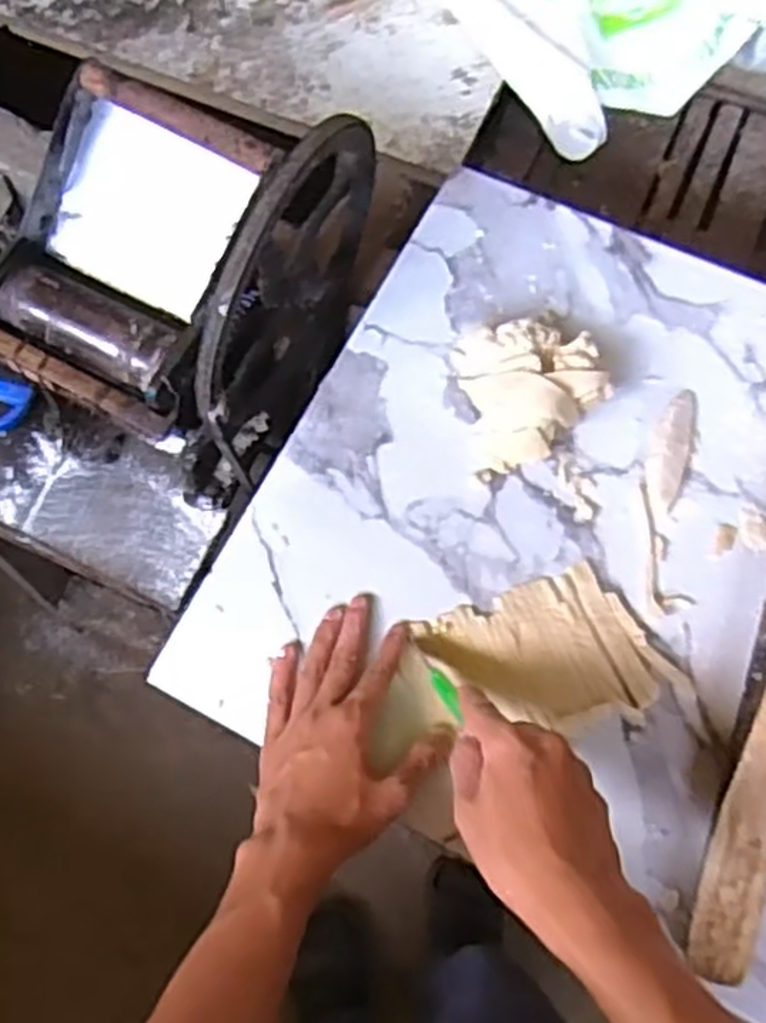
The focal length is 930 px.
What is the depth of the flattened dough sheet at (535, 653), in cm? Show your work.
Endpoints: (435, 665), (618, 597)
Physical size ≈ 13.0 cm
Size in the image = √((618 − 435)² + (665 − 597)²) = 195 px
Depth = focal length × physical size / size in the image = 930 × 13.0 / 195 = 62.0 cm
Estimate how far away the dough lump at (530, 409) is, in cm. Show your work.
Endpoints: (471, 407), (607, 372)
Physical size ≈ 10.3 cm
Size in the image = √((607 − 471)² + (407 − 372)²) = 140 px
Depth = focal length × physical size / size in the image = 930 × 10.3 / 140 = 68.4 cm
